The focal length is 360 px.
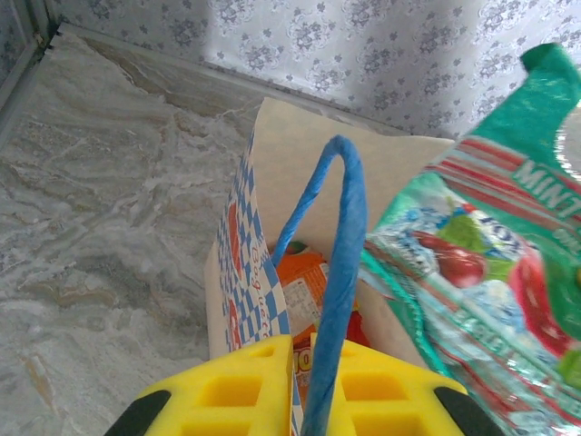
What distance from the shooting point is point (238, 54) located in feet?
1.824

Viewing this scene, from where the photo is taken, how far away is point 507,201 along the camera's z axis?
143 millimetres

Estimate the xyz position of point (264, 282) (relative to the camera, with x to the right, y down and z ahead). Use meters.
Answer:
(-0.013, 0.026, 0.149)

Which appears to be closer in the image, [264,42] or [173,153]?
[173,153]

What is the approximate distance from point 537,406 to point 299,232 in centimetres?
27.8

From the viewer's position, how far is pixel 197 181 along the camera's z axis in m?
0.469

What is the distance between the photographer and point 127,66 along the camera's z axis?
507 millimetres

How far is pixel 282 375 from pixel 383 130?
62.8 centimetres

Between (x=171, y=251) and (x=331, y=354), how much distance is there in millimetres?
389

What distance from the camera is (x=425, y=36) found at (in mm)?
517

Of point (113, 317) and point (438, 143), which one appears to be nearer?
point (438, 143)

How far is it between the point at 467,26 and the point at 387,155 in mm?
384

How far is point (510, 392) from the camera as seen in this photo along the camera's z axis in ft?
0.407

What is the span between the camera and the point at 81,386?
334 mm

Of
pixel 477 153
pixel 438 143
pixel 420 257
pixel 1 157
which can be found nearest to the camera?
pixel 420 257

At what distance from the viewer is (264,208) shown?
31.1 centimetres

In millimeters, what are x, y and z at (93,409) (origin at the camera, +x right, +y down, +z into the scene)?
(-188, 178, 330)
